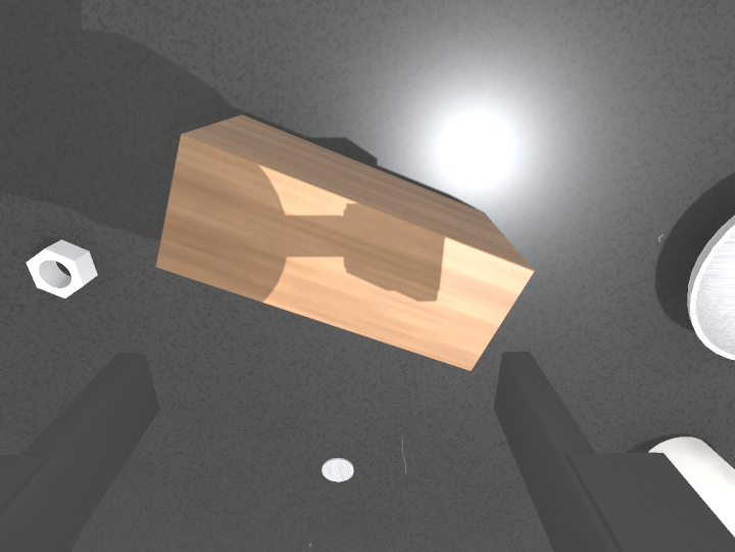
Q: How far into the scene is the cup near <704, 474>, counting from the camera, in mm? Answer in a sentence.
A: Relative to the camera, the cup near <704, 474> sits at a depth of 263 mm.
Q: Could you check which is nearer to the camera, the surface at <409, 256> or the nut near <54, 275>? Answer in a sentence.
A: Weighing the surface at <409, 256> against the nut near <54, 275> for camera distance, the nearer is the surface at <409, 256>.
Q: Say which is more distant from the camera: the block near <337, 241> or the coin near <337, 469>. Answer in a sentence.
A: Looking at the block near <337, 241> and the coin near <337, 469>, the one further back is the coin.
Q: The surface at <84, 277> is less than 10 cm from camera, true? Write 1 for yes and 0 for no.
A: 0
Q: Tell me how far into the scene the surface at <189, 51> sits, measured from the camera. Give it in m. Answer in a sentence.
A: Looking through the camera, the surface at <189, 51> is about 0.186 m away.
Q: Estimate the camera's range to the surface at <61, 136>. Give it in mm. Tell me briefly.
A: The surface at <61, 136> is at a depth of 202 mm.
